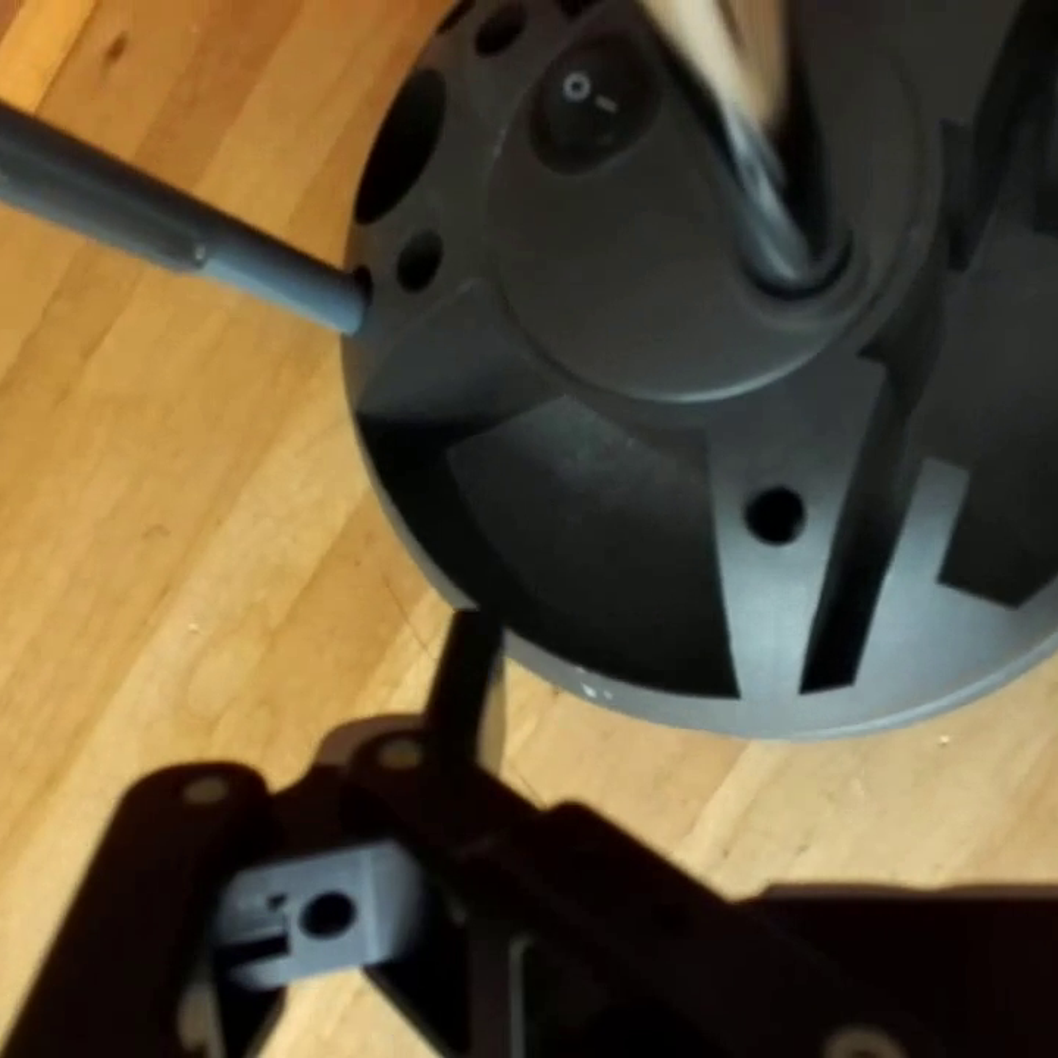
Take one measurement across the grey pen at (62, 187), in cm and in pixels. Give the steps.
Physical size: about 1.2 cm
Opposite edges: (46, 221), (84, 143)
Apparent size = sqrt((84 - 46)^2 + (221 - 143)^2) = 87 px
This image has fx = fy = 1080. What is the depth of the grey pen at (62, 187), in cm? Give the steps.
Depth = focal length * physical size / apparent size = 1080 * 1.2 / 87 = 14.9 cm
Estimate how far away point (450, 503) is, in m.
0.204
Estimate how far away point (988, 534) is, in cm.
16.9
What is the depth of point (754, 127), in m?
0.133
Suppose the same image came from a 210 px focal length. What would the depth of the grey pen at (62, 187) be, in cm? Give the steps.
Depth = focal length * physical size / apparent size = 210 * 1.2 / 87 = 2.9 cm
